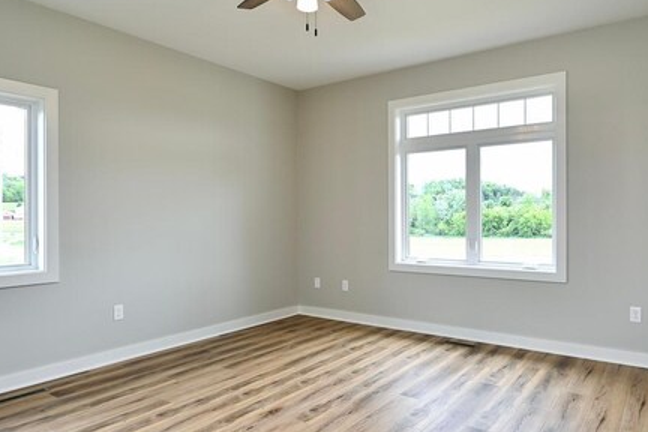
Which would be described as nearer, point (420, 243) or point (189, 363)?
point (189, 363)

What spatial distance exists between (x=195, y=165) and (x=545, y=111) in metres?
3.36

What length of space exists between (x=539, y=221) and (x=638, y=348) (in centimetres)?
129

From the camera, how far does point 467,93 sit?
443 cm

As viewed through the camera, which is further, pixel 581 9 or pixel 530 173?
pixel 530 173

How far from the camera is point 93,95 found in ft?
12.7

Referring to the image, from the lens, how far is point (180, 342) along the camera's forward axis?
14.6ft

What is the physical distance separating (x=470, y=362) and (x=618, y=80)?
2614mm

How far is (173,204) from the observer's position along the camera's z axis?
14.6ft

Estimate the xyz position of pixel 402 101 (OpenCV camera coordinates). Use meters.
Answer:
(0.86, -1.23, 4.89)

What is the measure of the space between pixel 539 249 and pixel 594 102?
1336mm

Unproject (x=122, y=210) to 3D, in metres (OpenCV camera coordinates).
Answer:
(-1.72, -0.04, 4.06)

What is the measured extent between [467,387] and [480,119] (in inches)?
102

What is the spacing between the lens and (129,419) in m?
2.83

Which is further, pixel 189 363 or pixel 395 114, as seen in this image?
pixel 395 114

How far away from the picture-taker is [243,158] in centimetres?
514

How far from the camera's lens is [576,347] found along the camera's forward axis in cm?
377

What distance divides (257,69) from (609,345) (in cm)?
427

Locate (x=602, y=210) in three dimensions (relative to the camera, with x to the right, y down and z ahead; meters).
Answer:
(2.32, -0.04, 3.66)

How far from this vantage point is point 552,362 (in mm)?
3644

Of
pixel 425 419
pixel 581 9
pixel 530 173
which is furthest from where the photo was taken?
pixel 530 173

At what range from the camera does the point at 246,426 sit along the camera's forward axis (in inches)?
105

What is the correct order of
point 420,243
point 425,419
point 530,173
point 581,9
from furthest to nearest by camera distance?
1. point 420,243
2. point 530,173
3. point 581,9
4. point 425,419
